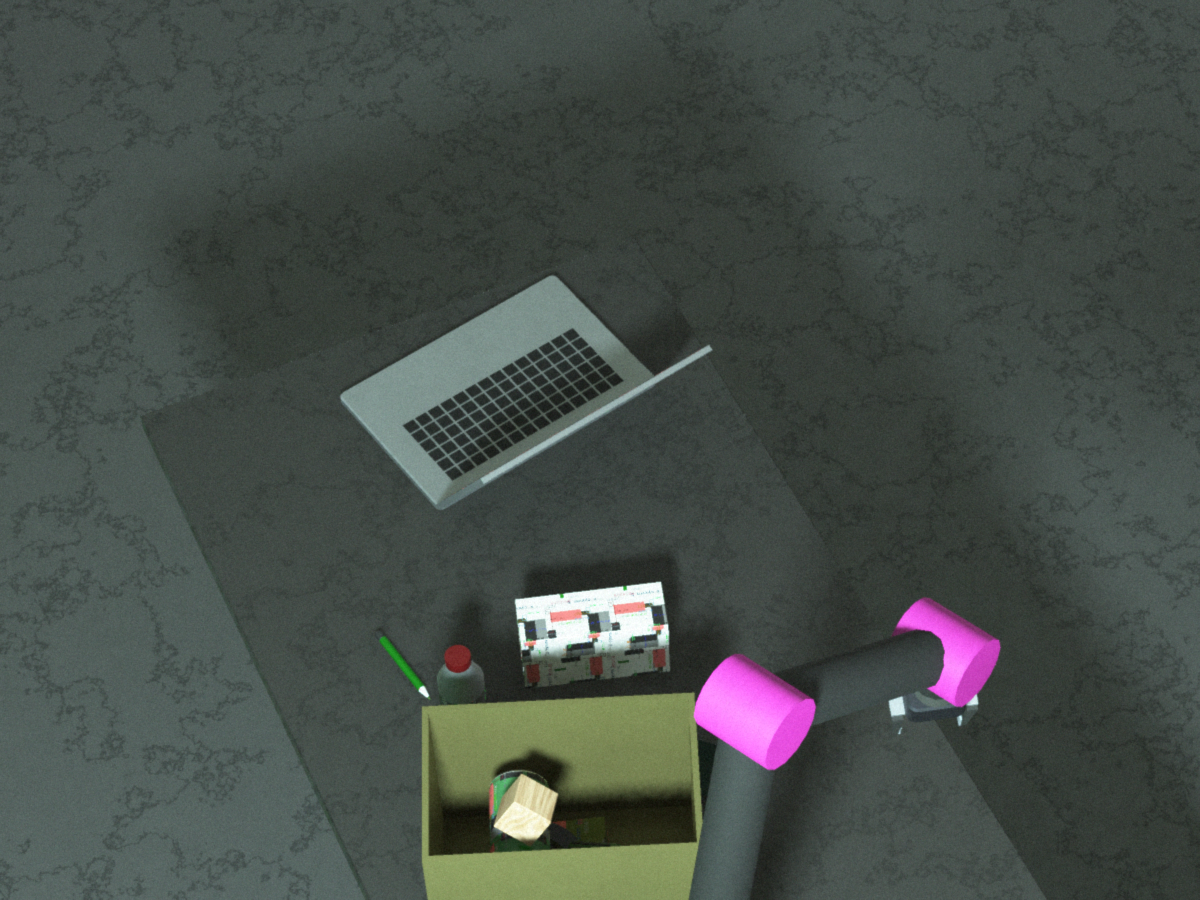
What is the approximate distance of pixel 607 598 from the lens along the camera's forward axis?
392.7cm

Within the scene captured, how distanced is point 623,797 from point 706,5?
2251 millimetres

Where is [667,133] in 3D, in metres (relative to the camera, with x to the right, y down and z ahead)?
(0.112, -0.526, 5.567)

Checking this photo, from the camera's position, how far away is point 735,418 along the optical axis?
421.1 cm

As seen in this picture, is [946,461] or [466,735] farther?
[946,461]

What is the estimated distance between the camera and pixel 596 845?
3.70m

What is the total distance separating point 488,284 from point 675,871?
6.347ft

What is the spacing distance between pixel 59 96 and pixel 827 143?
1303 millimetres

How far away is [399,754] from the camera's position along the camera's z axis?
3914 millimetres

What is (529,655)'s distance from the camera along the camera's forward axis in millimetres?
3913

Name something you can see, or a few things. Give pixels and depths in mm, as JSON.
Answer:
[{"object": "block", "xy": [526, 810], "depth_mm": 3603}, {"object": "pen", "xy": [401, 663], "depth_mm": 3983}]

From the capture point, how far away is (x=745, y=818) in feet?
10.48

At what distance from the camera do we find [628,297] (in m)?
4.34

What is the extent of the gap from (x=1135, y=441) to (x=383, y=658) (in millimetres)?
1574

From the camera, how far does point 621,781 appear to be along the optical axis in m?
3.81

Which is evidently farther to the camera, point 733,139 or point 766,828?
point 733,139

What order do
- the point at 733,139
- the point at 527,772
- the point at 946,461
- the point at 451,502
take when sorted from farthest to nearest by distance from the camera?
the point at 733,139 → the point at 946,461 → the point at 451,502 → the point at 527,772

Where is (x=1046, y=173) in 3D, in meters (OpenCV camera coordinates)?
(0.729, -0.452, 5.476)
